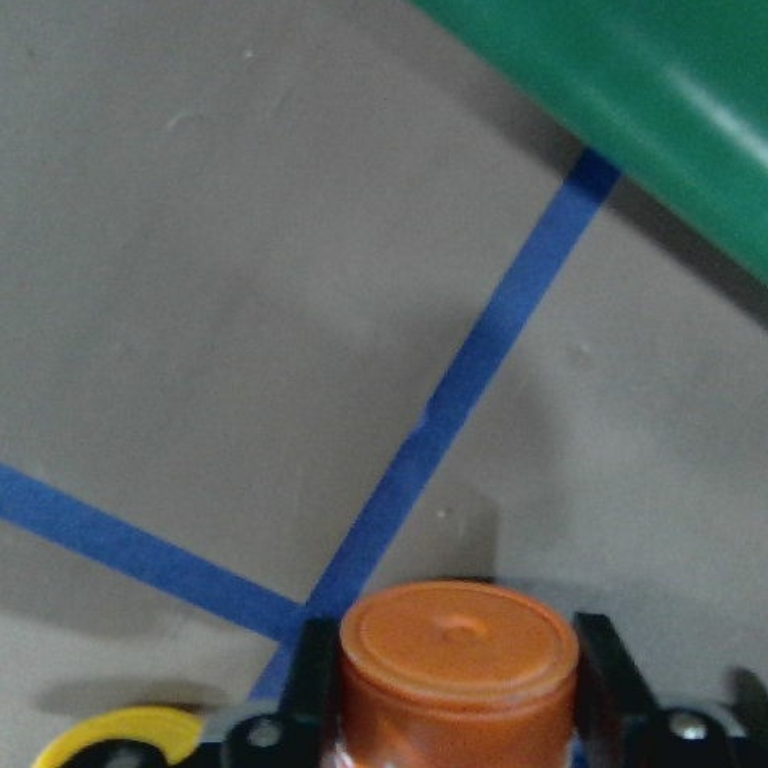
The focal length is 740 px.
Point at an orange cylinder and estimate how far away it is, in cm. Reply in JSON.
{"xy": [458, 670], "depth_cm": 12.8}
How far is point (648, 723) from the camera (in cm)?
11.4
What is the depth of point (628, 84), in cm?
8.9
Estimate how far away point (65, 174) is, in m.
0.14
